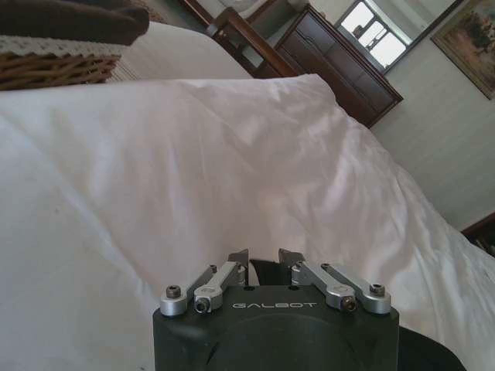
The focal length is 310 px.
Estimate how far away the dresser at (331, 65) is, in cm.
268.2
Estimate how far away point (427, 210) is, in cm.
109.1
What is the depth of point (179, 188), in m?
0.208
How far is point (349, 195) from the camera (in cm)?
53.1
